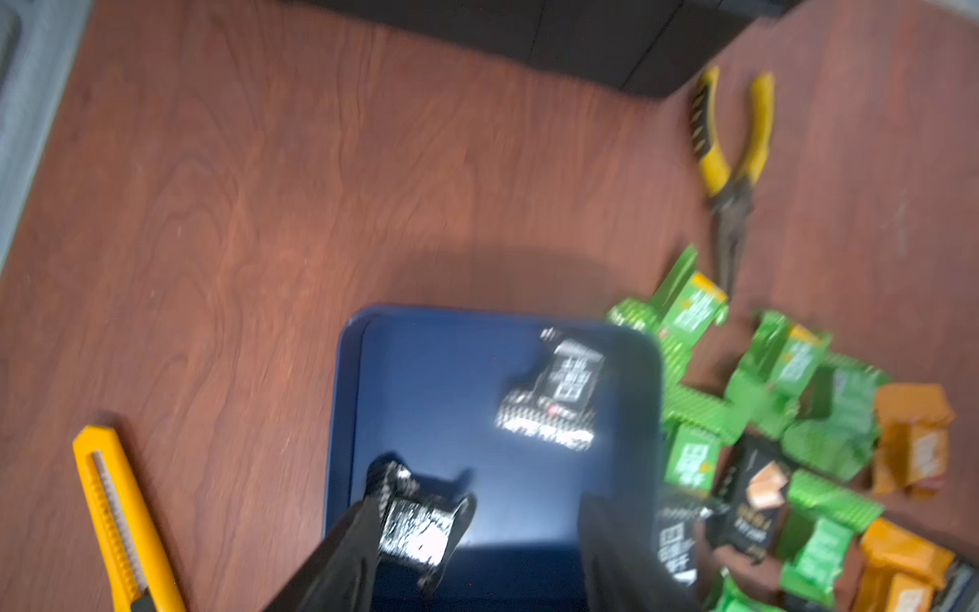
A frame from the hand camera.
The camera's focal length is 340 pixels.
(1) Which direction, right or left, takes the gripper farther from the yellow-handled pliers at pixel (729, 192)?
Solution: left
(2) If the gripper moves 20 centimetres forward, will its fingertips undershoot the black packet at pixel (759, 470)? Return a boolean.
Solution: false
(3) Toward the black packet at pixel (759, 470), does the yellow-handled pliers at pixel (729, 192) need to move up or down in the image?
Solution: down
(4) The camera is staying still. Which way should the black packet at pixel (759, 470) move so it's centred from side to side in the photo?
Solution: left
